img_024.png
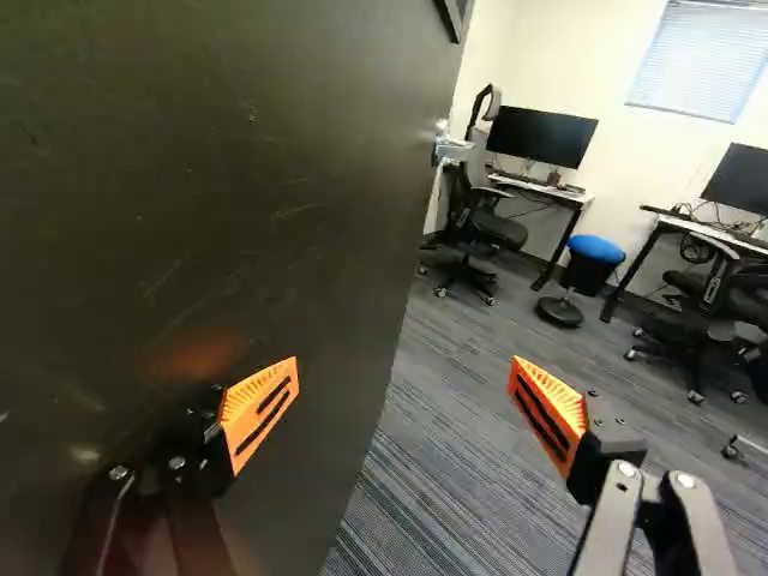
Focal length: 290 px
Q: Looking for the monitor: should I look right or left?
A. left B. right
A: B
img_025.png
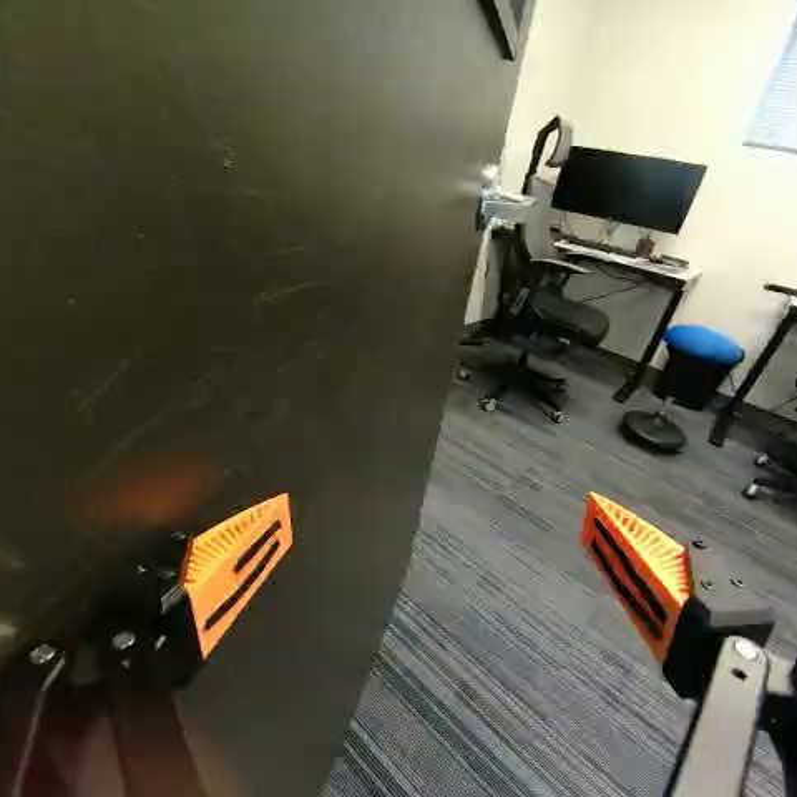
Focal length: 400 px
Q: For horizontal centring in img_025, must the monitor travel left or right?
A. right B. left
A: B
